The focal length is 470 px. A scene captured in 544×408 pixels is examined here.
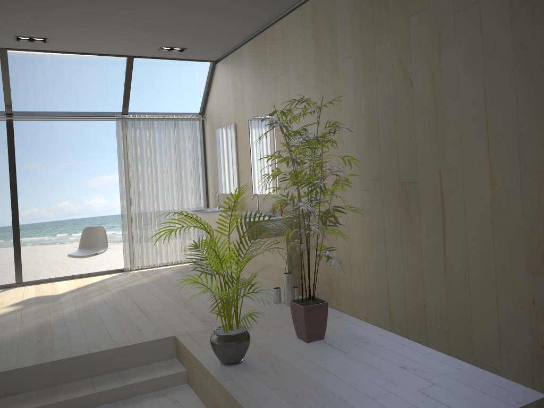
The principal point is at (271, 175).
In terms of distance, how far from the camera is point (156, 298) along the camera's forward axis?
15.7ft

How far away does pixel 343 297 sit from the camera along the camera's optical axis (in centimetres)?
394

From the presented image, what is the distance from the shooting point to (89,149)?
15.7 metres

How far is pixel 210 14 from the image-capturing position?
4479 mm

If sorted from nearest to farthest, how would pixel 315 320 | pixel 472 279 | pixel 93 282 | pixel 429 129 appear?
pixel 472 279 → pixel 429 129 → pixel 315 320 → pixel 93 282

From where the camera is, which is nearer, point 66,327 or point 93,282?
point 66,327

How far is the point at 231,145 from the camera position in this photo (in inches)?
232

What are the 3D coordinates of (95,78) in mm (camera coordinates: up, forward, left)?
(3264, 15841, 5950)

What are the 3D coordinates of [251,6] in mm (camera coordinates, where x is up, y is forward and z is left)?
(1563, 4332, 188)

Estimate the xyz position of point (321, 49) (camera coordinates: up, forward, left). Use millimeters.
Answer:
(1088, 4042, -422)

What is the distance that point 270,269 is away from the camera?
4.86 metres

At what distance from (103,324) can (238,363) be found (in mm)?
1606

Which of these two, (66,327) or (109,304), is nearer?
(66,327)

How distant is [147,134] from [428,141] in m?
4.39

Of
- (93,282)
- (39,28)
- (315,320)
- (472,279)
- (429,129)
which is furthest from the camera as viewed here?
(93,282)

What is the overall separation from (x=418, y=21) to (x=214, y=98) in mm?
3812

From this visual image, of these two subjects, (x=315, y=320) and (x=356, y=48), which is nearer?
(x=315, y=320)

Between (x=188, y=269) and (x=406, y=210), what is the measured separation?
3812mm

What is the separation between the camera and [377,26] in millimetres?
3381

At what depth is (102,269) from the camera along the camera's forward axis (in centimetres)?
1581

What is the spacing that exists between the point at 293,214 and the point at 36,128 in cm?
1412

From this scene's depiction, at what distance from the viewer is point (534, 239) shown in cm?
240

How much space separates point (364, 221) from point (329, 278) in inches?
29.7
